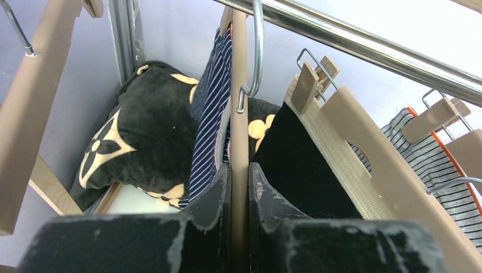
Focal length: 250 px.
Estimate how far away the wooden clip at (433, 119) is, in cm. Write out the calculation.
Actual span ≈ 5.3 cm
Opposite edges: (406, 138), (453, 105)
Apparent span = √((453 - 406)² + (138 - 105)²) = 57 px
Depth = focal length · actual span / apparent span = 250 · 5.3 / 57 = 23.2 cm
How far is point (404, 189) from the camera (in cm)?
16.4
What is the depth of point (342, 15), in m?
0.46
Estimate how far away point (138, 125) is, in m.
0.47
